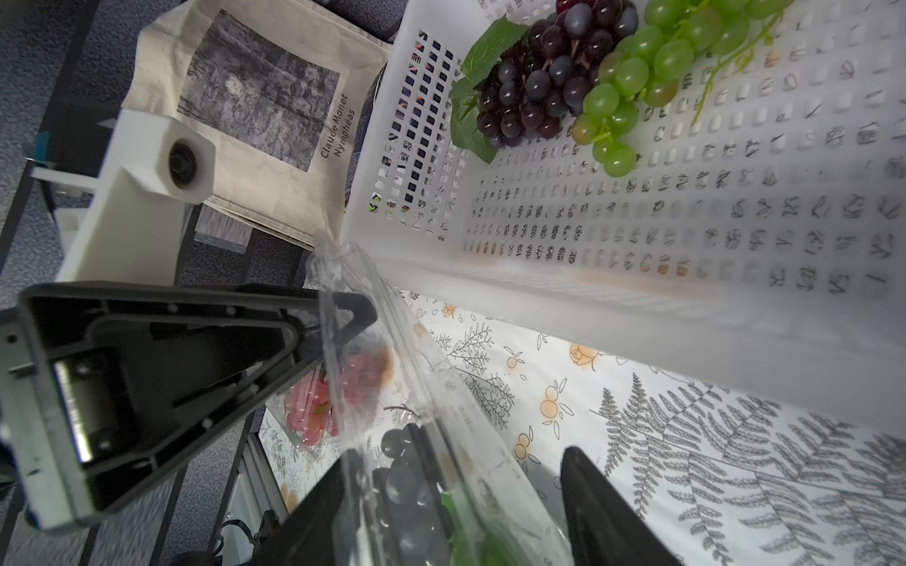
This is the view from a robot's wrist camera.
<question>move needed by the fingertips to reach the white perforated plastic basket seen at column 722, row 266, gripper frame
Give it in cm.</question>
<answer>14.0 cm right; 2.1 cm up; 9.5 cm forward</answer>
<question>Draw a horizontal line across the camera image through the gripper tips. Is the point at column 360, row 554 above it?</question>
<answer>no</answer>
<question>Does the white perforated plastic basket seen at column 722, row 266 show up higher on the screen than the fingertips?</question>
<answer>yes</answer>
